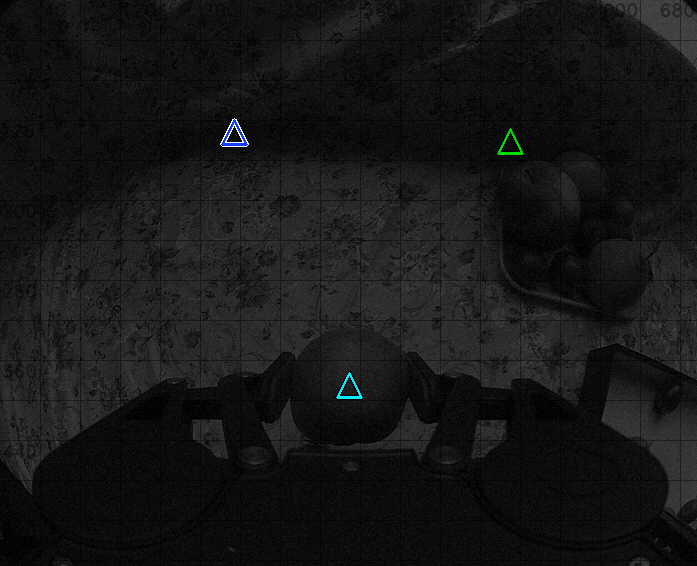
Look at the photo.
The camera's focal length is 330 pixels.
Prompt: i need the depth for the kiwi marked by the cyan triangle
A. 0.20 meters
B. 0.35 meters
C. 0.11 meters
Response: C.

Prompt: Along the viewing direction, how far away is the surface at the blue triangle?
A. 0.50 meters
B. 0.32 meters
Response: B.

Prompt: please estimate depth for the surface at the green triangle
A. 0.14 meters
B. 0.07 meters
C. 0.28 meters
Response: C.

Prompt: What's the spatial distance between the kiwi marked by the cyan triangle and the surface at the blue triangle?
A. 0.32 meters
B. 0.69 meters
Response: A.

